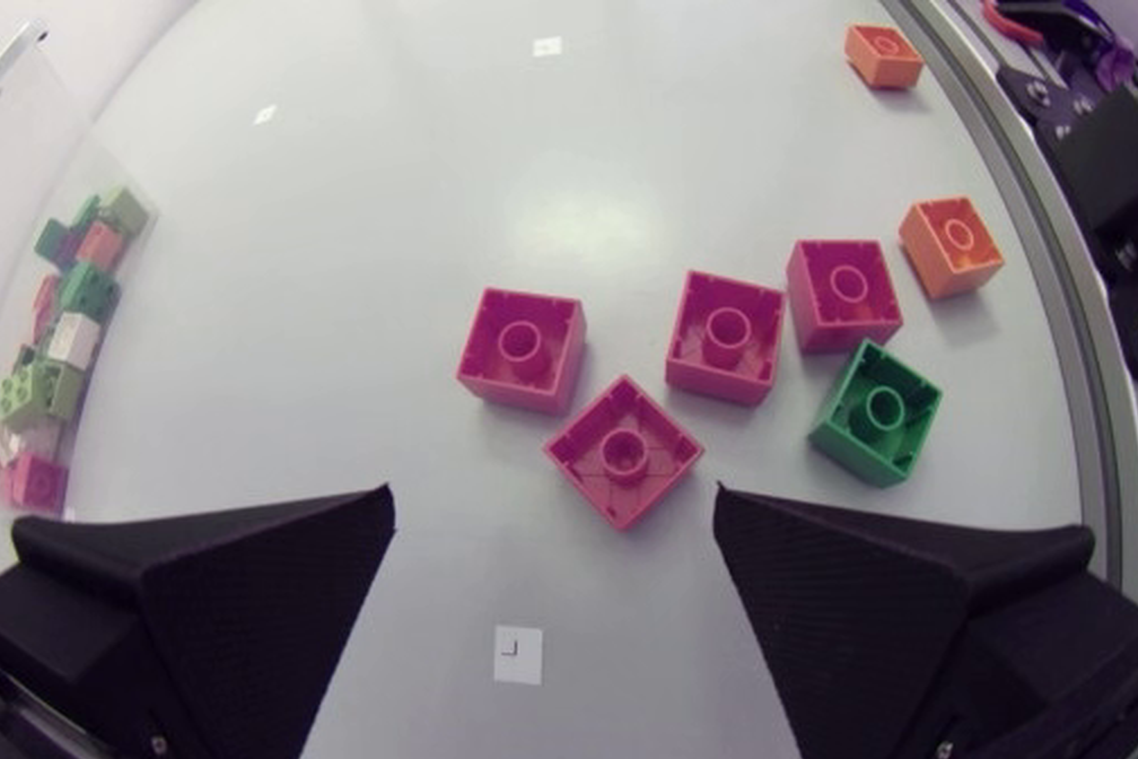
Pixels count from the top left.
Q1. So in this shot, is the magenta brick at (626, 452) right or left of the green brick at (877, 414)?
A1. left

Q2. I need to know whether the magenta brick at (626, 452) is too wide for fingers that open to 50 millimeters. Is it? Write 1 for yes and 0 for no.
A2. 0

